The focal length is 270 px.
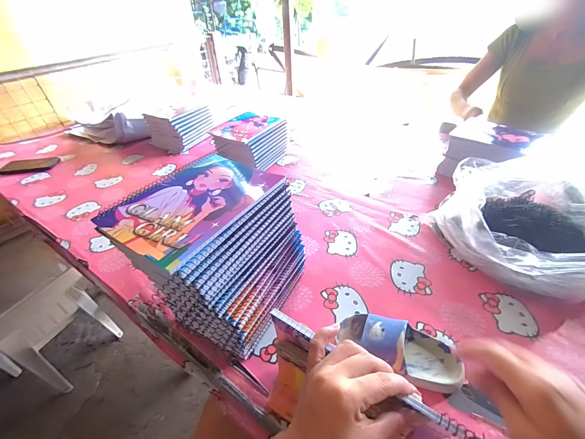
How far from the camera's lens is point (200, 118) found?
3.329ft

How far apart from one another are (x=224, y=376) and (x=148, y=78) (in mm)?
1651

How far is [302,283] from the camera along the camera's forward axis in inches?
20.62

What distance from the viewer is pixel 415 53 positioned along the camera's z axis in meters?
1.554

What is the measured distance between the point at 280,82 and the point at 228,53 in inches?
22.88

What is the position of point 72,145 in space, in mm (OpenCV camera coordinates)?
(-888, -300, 1091)

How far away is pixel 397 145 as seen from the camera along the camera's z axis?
98.9 centimetres

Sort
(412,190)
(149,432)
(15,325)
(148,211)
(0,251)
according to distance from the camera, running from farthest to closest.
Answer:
(0,251)
(149,432)
(15,325)
(412,190)
(148,211)

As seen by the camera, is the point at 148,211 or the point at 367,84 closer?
the point at 148,211

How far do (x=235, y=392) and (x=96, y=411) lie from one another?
1179 mm

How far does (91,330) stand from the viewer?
55.01 inches

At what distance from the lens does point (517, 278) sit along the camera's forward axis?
469 millimetres

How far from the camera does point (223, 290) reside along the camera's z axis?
0.335m

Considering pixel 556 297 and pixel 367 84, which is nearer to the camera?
pixel 556 297

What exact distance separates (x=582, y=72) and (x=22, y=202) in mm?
1789

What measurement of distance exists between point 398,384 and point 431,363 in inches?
8.01

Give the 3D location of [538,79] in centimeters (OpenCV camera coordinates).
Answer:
(89.2, -51.0, 98.3)

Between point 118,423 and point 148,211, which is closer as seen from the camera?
point 148,211

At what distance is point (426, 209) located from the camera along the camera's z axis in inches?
27.09

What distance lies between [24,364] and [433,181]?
1649mm

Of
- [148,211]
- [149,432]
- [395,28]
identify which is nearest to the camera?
[148,211]

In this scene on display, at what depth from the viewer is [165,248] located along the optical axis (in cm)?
28.6

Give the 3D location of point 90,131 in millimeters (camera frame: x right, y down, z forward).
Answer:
(-852, -369, 1142)
